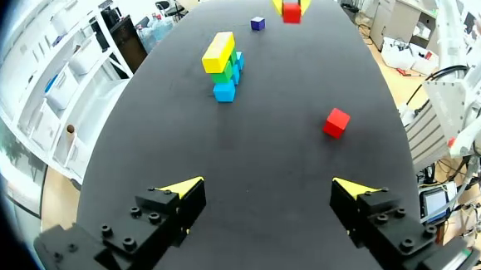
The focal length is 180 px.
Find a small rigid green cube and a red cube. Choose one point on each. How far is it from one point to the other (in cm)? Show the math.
Small rigid green cube: at (223, 77), depth ≈ 29.1 cm
Red cube: at (337, 120), depth ≈ 25.1 cm
Offset in the image plane ≈ 19.8 cm
Depth offset = 29.1 − 25.1 = 4.0 cm
Distance = √(offset in the image plane² + depth offset²) = √(19.8² + 4.0²) = 20.2 cm
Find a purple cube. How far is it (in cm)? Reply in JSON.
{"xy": [257, 22], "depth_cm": 45.1}
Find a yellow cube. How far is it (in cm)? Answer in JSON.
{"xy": [218, 54], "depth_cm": 26.1}
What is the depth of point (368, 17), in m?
2.094
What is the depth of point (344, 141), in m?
0.262
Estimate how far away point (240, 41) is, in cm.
44.2
